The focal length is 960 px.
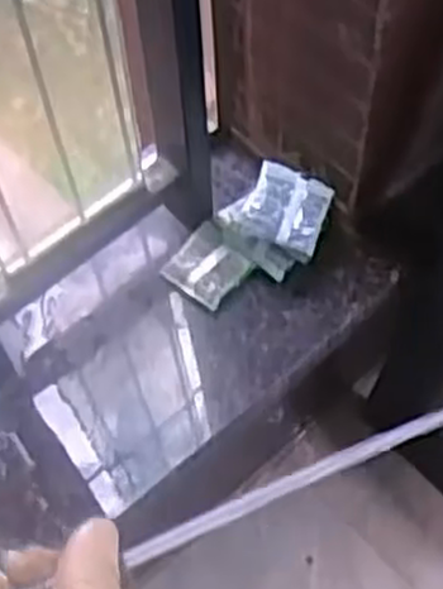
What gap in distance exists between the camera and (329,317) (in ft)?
2.959

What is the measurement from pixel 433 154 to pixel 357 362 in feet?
1.011

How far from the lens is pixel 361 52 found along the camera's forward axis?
0.767 metres

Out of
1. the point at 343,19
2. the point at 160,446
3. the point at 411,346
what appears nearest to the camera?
the point at 343,19

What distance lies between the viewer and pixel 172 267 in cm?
90.9

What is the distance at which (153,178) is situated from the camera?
2.862 feet

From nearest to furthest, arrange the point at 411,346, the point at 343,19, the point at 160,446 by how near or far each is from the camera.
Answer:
the point at 343,19
the point at 160,446
the point at 411,346

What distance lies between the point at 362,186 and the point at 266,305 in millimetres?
141

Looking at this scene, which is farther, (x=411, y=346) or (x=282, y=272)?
(x=411, y=346)

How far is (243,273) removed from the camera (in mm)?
905

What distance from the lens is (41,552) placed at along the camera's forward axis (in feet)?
1.160

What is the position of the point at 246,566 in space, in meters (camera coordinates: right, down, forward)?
(0.027, 0.304, 1.046)

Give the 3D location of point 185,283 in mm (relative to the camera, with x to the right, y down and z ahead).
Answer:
(-33, -9, 900)

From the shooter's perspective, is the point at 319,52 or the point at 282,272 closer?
the point at 319,52

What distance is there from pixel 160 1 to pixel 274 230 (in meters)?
0.234

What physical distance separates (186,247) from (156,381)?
135 millimetres

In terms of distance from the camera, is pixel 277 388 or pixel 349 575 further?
pixel 349 575

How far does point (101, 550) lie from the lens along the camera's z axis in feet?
1.122

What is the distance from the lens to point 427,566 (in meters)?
1.032

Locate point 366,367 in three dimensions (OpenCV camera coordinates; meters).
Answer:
(0.174, 0.087, 1.146)

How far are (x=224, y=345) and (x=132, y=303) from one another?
0.097 meters

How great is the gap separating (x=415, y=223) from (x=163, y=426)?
0.323 metres

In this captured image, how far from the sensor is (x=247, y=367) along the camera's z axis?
2.861 feet
